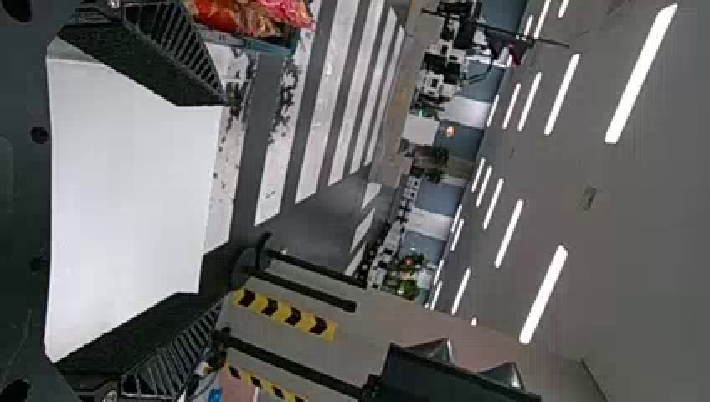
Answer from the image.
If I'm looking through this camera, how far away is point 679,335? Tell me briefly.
6.7 ft, roughly.

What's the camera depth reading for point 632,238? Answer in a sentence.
It's roughly 9.0 ft from the lens.

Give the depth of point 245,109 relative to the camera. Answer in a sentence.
It's roughly 6.8 ft from the lens.

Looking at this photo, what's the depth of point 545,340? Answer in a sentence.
It's 11.9 ft away.

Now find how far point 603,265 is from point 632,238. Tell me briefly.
Roughly 1.2 ft in a straight line.

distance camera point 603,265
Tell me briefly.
About 9.9 ft.

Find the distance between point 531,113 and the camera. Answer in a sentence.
The depth is 24.3 ft.

